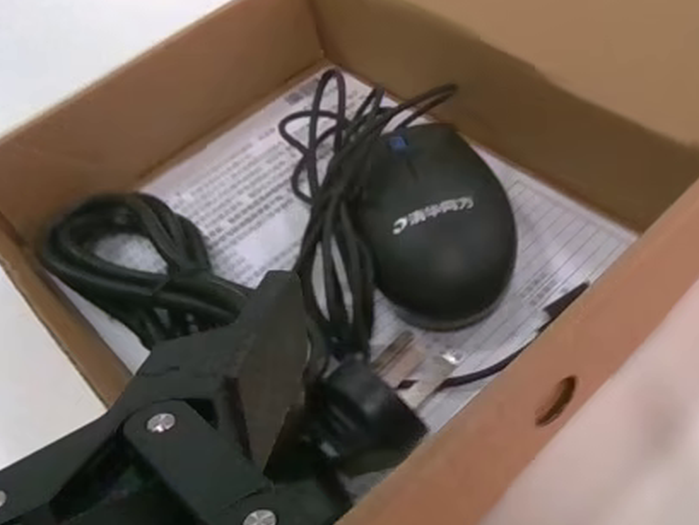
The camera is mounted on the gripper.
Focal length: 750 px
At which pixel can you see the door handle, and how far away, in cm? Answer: The camera can't see the door handle from here.
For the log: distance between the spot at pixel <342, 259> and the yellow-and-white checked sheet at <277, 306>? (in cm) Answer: I'd need a view that shows the yellow-and-white checked sheet, and this one doesn't.
What's the z-distance of the mouse from the camera? (in cm) Answer: 27.6cm
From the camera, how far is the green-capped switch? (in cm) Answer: I can't spot any green-capped switch.
